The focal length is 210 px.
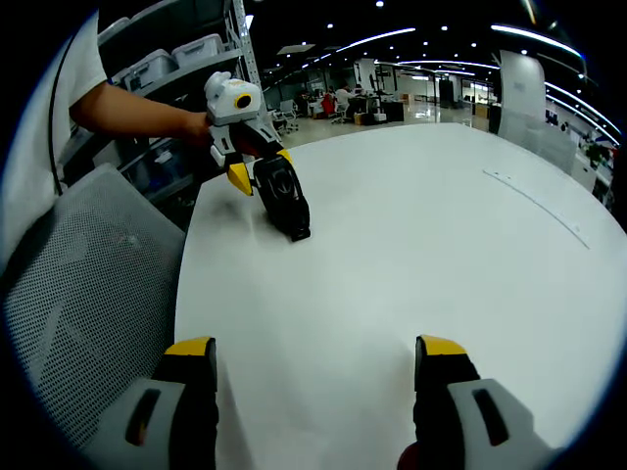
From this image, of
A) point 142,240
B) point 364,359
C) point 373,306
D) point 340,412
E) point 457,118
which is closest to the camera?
point 340,412

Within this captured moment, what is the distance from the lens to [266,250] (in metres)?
0.237

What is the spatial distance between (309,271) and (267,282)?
0.042 m

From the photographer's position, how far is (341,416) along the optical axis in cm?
9.8

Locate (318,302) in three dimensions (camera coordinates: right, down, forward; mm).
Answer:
(1, 51, 173)

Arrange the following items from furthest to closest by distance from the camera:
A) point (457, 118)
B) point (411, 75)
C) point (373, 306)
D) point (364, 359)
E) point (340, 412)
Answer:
point (411, 75) → point (457, 118) → point (373, 306) → point (364, 359) → point (340, 412)

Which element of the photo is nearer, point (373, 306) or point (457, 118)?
point (373, 306)

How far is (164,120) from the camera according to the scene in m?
0.237

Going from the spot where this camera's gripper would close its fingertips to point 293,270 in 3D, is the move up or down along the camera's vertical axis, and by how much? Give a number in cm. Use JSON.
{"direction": "up", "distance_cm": 3.3}

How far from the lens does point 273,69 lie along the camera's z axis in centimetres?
423.4

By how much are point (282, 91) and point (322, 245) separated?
6287 millimetres

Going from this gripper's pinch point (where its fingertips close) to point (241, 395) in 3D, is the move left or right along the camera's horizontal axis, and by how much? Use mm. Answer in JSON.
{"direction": "left", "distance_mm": 61}

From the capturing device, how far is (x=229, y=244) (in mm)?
260

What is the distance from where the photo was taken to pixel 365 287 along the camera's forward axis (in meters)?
0.176

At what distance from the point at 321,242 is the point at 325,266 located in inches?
1.47

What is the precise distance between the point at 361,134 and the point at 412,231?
0.495m

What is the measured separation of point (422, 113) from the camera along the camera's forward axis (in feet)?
12.740

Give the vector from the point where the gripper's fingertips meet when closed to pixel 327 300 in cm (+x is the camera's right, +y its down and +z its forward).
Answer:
(0.4, -1.2, 4.8)

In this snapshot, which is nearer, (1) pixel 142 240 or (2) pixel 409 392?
(2) pixel 409 392

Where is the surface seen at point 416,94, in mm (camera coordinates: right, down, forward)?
(2817, -4205, 4298)

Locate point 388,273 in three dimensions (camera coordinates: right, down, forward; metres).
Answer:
(0.065, 0.029, 0.182)

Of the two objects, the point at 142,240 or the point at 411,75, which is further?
the point at 411,75

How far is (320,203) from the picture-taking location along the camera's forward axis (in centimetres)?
29.6

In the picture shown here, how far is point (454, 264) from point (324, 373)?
15.4cm

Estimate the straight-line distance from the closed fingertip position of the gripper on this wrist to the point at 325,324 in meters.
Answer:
0.031

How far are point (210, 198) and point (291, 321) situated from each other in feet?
1.191

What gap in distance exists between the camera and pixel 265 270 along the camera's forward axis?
0.695ft
